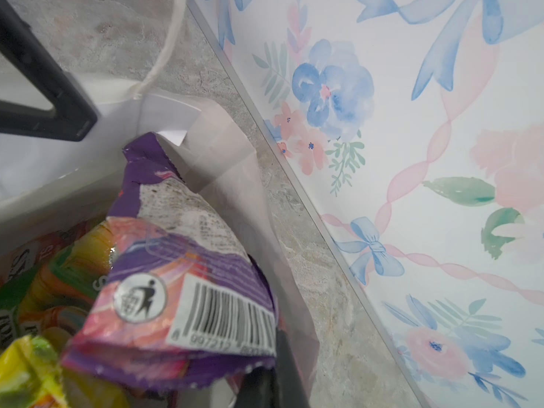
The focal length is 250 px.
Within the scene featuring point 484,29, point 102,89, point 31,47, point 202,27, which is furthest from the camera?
point 202,27

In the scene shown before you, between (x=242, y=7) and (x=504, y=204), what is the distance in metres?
0.521

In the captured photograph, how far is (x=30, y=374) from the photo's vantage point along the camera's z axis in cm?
9.3

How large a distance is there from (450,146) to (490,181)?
2.75 inches

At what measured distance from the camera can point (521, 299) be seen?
0.397 m

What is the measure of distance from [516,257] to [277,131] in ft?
1.470

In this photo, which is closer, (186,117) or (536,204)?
(186,117)

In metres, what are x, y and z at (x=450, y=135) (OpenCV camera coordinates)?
(0.254, -0.092, 0.352)

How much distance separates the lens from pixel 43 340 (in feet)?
0.319

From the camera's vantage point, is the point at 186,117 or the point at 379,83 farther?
the point at 379,83

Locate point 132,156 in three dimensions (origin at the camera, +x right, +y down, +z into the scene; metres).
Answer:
(-0.071, -0.023, 0.127)

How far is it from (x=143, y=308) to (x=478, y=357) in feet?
2.192

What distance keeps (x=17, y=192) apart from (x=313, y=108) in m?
0.426

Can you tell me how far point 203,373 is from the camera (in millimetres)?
65

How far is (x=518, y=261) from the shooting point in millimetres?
376

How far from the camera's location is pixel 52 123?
104 mm

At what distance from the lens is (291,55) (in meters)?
0.437

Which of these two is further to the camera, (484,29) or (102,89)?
(484,29)

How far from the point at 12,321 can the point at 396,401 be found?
2.243 ft

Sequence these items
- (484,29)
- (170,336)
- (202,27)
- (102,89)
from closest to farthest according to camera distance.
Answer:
(170,336)
(102,89)
(484,29)
(202,27)

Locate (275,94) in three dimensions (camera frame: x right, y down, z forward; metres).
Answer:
(0.007, -0.204, 0.495)

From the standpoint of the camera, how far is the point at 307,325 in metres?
0.149

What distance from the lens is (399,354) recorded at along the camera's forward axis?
61.0 cm
